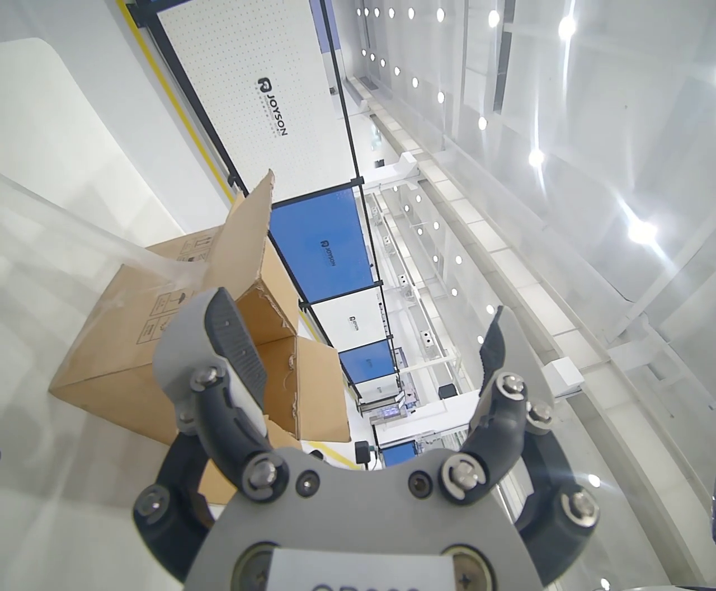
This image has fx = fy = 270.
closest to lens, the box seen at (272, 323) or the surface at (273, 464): surface at (273, 464)
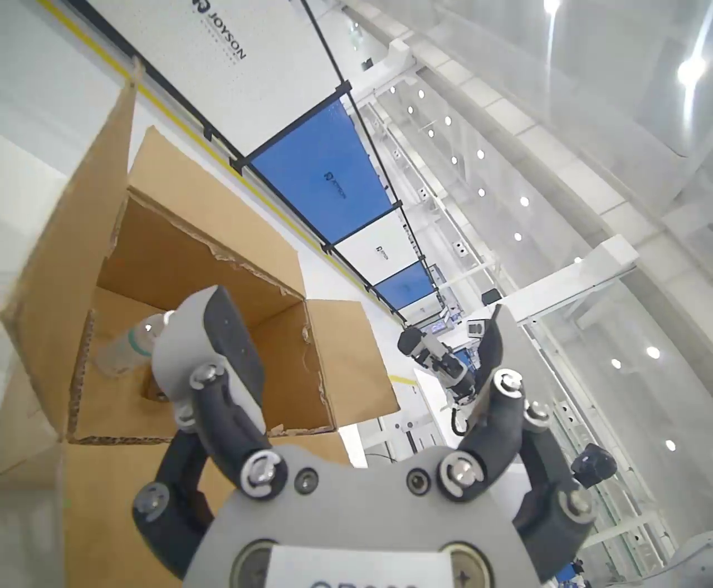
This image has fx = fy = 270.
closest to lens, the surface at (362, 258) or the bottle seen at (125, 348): bottle seen at (125, 348)
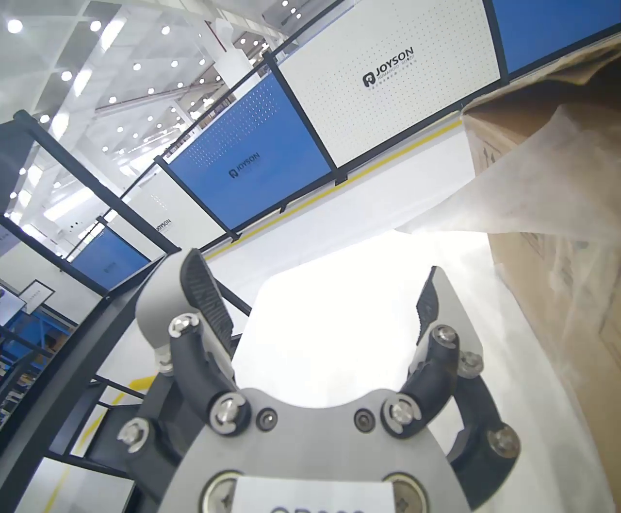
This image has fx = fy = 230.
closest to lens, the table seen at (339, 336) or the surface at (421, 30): table seen at (339, 336)
